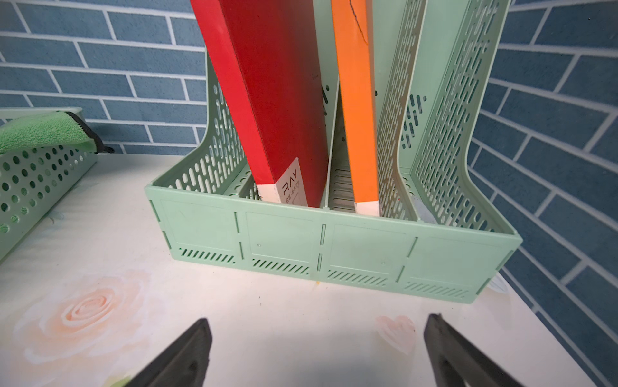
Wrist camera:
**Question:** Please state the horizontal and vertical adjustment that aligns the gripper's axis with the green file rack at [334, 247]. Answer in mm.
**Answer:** right: 22, then down: 44

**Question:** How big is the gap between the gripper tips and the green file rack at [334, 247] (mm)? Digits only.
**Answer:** 115

